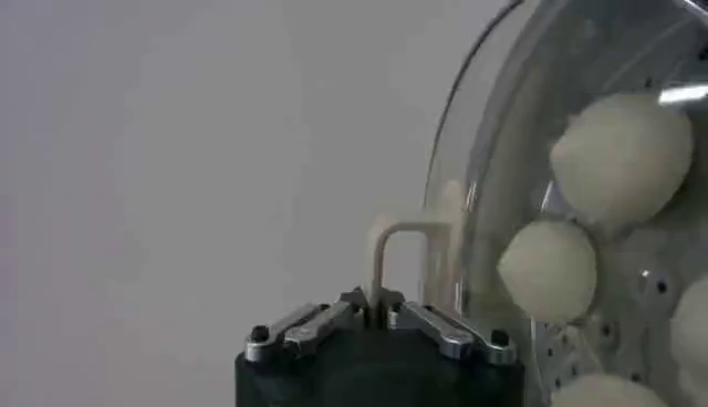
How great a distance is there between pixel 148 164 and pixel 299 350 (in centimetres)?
52.8

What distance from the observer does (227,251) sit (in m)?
0.57

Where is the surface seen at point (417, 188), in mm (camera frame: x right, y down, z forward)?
(96, -22, 531)

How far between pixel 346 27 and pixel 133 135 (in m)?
0.35

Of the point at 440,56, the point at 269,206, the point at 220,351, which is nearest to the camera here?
the point at 440,56

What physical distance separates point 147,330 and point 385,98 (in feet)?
1.74

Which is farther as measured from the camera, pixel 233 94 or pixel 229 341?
pixel 229 341

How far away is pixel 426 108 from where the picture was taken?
1.683 ft

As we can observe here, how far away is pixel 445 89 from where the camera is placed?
507 millimetres

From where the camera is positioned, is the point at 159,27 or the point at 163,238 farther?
the point at 163,238

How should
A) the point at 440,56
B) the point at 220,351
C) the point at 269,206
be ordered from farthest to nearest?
the point at 220,351
the point at 269,206
the point at 440,56

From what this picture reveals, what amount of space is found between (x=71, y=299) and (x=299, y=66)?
0.53m

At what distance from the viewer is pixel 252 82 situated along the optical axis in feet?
1.71

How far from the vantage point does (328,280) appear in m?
0.56

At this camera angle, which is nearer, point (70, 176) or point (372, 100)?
point (372, 100)

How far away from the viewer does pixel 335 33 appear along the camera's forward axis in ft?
1.66

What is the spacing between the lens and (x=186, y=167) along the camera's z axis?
1.802 ft

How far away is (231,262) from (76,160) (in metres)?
0.28

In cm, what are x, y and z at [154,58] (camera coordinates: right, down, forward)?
(-28.7, -21.2, 52.7)

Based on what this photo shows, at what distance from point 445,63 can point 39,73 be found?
0.60 metres

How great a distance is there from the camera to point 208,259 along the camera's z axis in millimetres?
571

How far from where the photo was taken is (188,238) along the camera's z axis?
0.57 meters

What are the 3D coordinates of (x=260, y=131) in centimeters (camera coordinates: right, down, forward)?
(-13.3, -10.7, 53.3)
